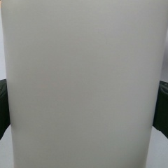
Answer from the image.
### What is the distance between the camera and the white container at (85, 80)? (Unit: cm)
5.9

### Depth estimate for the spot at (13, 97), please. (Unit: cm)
6.8

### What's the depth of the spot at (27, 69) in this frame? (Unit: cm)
5.9

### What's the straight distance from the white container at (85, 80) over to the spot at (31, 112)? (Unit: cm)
2.8

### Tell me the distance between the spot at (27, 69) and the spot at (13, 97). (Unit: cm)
1.9

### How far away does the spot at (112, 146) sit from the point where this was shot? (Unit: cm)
6.9

